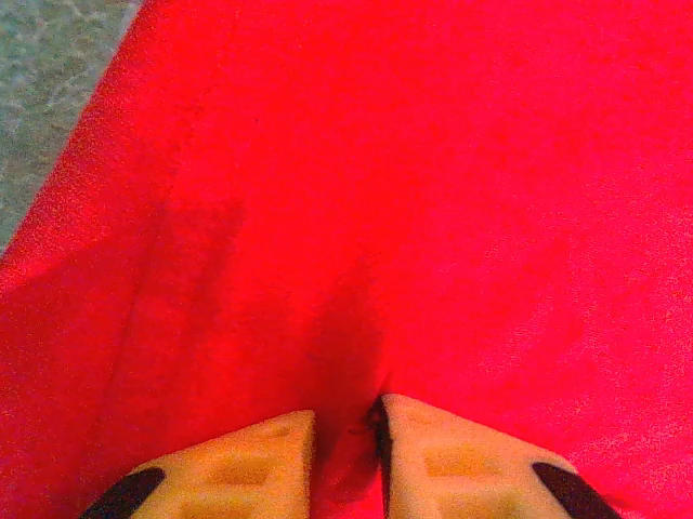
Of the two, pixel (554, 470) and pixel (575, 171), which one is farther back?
Pixel (575, 171)
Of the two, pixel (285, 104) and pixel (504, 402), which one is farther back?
Pixel (504, 402)
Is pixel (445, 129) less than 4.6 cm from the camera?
No
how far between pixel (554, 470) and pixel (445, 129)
Around 6.2 cm
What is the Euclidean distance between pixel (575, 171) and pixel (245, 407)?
Around 8.7 cm
